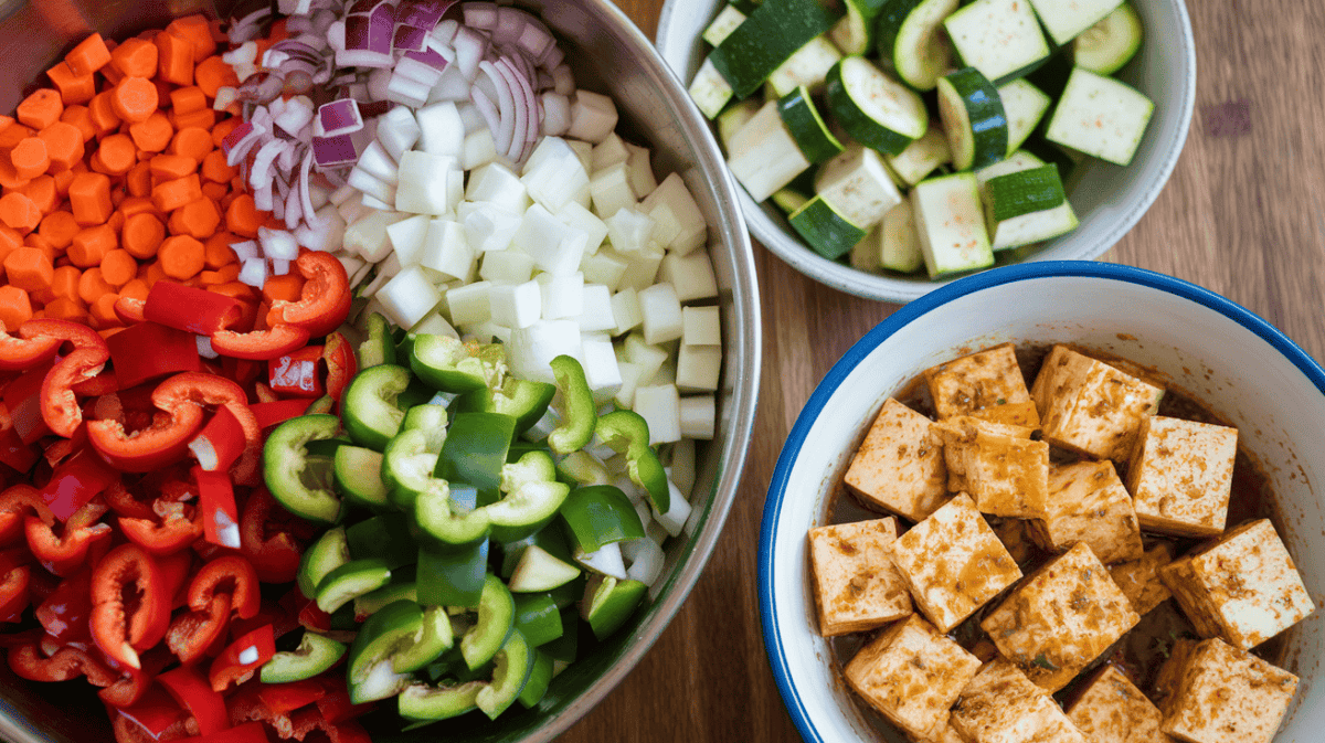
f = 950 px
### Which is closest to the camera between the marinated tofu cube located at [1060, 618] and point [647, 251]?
marinated tofu cube located at [1060, 618]

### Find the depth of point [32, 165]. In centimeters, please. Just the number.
27.2

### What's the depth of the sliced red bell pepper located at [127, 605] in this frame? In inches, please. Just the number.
9.5

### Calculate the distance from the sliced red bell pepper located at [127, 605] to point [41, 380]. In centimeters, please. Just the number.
6.4

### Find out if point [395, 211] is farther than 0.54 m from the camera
No.

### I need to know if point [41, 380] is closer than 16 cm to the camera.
No.

